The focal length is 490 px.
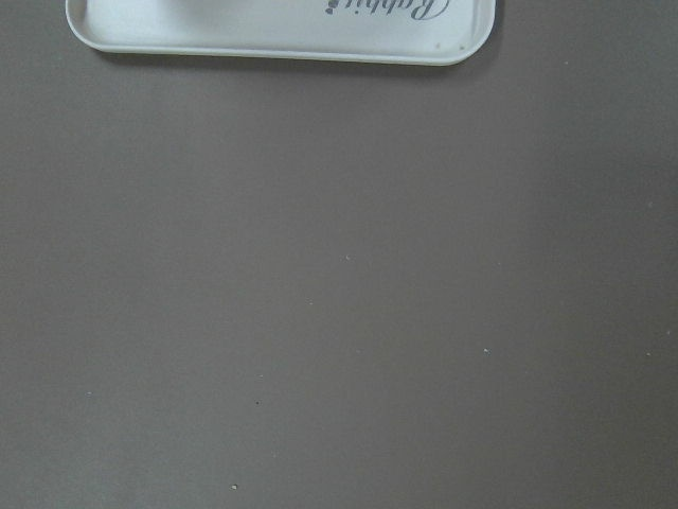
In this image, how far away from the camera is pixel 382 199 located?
1.200 ft

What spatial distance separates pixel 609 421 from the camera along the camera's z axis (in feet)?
1.104

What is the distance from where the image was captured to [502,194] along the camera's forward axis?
35.4 cm

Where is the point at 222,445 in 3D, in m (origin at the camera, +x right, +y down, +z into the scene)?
(-0.088, 0.142, 0.372)

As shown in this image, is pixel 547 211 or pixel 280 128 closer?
pixel 547 211

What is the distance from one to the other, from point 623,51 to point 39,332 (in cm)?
49.2

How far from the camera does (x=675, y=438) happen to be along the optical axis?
330mm

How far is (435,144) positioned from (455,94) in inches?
1.55

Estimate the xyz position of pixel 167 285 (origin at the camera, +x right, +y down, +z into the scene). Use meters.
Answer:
(-0.134, 0.022, 0.385)

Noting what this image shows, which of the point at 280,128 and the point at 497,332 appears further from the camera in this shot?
the point at 280,128

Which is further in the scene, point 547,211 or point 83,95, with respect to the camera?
point 83,95

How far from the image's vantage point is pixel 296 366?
368 mm

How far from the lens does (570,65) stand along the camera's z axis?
35.3 centimetres

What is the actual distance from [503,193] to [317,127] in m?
0.146

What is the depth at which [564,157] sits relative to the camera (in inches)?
13.78

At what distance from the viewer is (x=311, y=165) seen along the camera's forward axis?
1.229 feet

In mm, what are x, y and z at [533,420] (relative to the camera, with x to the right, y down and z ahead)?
(135, 114, 343)

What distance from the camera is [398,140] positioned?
1.203ft

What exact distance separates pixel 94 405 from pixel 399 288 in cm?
25.6

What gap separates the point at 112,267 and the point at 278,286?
0.136 metres

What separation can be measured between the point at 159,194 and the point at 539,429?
33.2 centimetres
